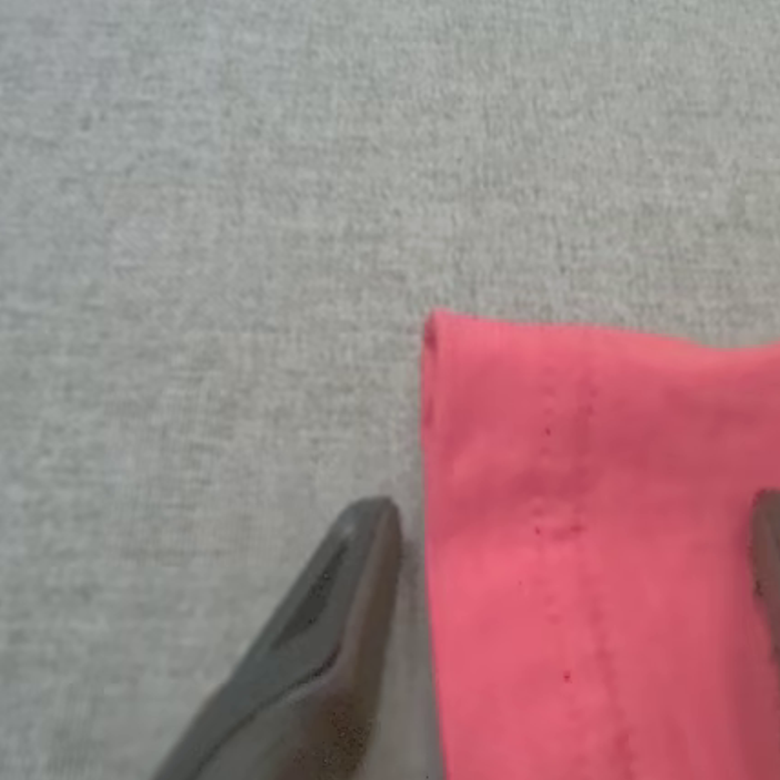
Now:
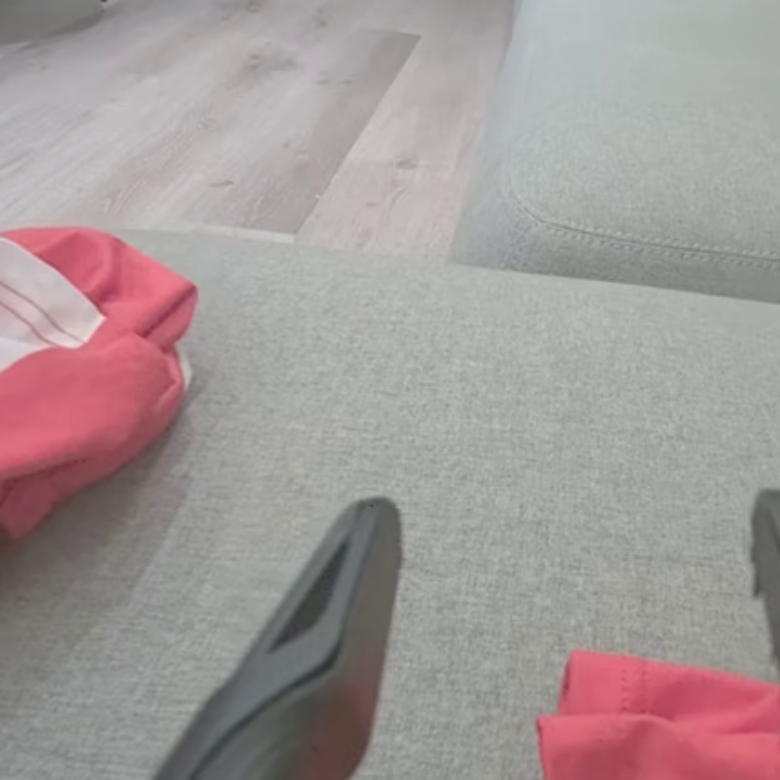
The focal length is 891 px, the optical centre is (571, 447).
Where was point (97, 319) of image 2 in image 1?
out of view
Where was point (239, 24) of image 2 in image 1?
out of view
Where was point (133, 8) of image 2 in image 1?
out of view
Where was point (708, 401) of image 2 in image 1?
out of view
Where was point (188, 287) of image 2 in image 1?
out of view
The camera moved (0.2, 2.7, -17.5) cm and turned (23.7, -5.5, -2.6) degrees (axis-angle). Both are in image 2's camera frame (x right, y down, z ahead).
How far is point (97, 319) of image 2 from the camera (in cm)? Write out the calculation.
Match in image 1: out of view, so can't triangulate
Depth by eye ≈ 25.6 cm
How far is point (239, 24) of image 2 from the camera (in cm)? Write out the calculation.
Match in image 1: out of view, so can't triangulate
Depth by eye ≈ 209.6 cm
